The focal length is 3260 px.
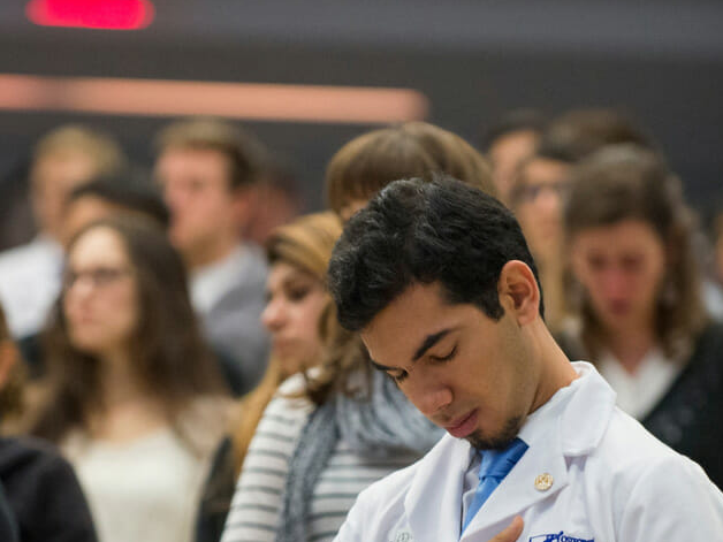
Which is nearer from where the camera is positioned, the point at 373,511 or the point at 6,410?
the point at 373,511

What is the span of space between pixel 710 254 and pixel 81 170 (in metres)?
2.98

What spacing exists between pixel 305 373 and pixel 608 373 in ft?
5.44

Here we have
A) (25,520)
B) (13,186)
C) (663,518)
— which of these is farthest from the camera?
(13,186)

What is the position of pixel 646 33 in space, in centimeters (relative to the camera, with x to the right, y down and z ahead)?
(172, -143, 1966)

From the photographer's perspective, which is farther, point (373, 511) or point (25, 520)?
point (25, 520)

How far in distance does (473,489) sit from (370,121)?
1609 cm

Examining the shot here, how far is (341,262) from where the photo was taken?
4.24 metres

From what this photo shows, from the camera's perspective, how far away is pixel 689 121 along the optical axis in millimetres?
20252

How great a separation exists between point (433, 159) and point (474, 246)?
5.81 feet

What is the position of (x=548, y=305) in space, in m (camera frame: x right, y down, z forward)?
(0.48, 0.09, 8.35)

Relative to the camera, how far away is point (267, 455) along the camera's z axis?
6.05 meters

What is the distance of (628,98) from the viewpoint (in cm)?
1999

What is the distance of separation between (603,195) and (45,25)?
40.9ft

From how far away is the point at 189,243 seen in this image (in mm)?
12178

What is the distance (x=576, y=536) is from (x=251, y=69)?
53.6 feet

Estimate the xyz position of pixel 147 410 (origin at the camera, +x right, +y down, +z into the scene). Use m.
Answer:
(-0.59, 0.39, 9.02)

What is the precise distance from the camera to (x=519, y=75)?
20.0 metres

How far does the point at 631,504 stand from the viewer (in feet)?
13.1

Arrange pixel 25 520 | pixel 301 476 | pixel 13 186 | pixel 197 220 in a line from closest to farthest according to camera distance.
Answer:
pixel 301 476 < pixel 25 520 < pixel 197 220 < pixel 13 186

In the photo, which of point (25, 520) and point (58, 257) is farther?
point (58, 257)

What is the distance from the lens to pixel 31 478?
7.37 metres

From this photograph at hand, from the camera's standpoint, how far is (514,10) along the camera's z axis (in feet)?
64.5
